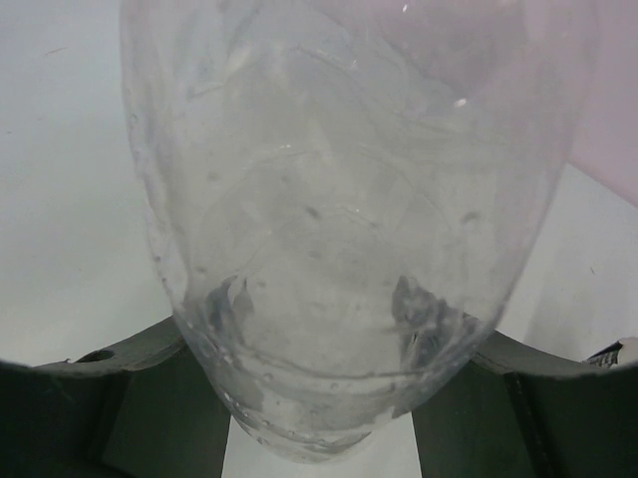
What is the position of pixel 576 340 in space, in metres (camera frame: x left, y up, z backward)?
(-0.253, -0.099, -0.385)

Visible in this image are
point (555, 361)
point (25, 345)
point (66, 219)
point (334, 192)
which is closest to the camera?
point (555, 361)

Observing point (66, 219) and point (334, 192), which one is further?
point (334, 192)

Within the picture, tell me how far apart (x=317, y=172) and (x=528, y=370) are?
0.35 metres

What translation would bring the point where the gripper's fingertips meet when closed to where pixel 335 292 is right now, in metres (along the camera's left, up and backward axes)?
(-0.012, -0.027, -0.189)

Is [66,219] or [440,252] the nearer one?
[66,219]

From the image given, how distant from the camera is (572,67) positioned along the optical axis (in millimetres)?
489

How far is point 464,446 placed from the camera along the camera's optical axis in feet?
0.26

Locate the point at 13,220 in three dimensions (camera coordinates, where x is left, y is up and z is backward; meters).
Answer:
(0.243, 0.016, -0.301)

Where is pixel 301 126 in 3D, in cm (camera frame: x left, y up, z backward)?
(2.4, 12.7, -43.3)

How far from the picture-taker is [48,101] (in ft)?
1.22

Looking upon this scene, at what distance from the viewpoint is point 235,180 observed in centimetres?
37.4

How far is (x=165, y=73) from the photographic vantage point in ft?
1.39

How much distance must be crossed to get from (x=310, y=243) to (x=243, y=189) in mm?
83

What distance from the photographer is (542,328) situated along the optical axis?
382 mm

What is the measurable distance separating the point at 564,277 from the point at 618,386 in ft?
1.49

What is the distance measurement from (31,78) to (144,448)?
45.2 cm

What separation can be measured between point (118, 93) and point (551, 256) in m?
0.51

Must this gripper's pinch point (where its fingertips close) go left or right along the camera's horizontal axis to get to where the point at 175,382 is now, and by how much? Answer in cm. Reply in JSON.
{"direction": "left", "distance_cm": 2.9}

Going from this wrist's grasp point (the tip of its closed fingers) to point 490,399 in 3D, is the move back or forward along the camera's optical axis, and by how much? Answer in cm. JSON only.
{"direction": "back", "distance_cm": 8.2}

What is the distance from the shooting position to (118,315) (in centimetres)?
28.5

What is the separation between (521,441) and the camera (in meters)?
0.06

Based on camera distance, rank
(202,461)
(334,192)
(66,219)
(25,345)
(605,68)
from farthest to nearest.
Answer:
(605,68)
(334,192)
(66,219)
(25,345)
(202,461)

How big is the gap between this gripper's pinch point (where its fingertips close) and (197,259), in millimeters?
205

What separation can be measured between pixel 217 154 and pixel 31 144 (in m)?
0.16

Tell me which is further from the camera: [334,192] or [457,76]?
[457,76]

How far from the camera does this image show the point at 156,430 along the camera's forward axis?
71mm
